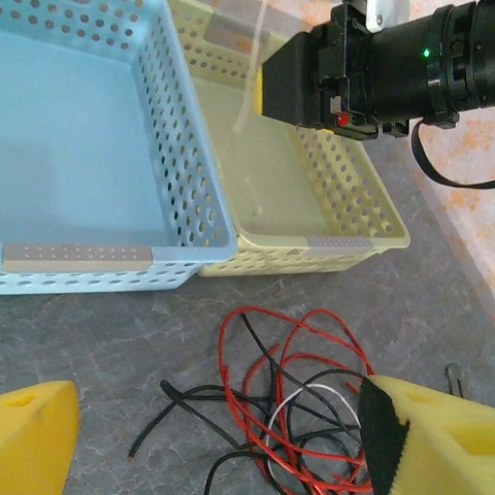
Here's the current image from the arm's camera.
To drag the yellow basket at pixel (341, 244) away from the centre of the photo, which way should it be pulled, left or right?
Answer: Right
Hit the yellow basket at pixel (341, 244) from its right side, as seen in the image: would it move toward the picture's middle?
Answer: Yes
